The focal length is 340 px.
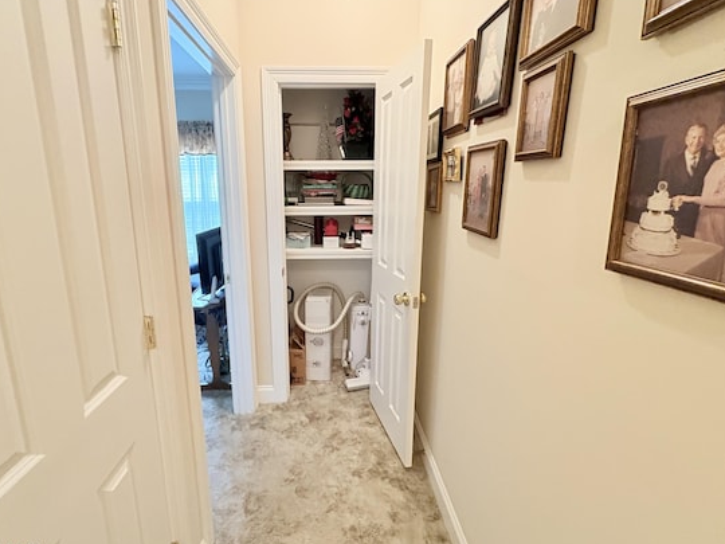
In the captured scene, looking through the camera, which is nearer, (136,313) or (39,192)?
(39,192)

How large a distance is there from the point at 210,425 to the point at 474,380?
1701 millimetres

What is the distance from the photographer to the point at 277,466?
1880 mm

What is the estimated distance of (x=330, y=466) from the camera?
1899 mm

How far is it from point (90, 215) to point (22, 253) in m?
0.19

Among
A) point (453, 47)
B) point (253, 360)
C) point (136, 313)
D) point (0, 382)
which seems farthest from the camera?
point (253, 360)

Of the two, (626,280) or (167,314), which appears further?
(167,314)

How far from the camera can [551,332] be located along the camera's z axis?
0.92m

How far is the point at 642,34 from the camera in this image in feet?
2.04

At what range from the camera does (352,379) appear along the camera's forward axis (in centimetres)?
268

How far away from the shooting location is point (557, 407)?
903 mm

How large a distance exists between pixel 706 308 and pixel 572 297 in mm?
283

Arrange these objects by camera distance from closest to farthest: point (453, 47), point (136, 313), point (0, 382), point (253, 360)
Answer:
1. point (0, 382)
2. point (136, 313)
3. point (453, 47)
4. point (253, 360)

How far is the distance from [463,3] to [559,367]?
4.74 ft

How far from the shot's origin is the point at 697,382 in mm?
583

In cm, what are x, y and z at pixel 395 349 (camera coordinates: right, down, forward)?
(17, 43, 194)

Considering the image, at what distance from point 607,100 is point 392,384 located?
64.7 inches

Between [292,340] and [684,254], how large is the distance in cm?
242

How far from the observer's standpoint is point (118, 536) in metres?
0.83

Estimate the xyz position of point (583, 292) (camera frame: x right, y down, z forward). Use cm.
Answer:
(48, 4, 80)

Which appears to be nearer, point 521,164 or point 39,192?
point 39,192

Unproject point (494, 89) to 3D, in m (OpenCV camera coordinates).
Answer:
(0.43, -0.60, 1.15)

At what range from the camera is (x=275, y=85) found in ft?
6.58
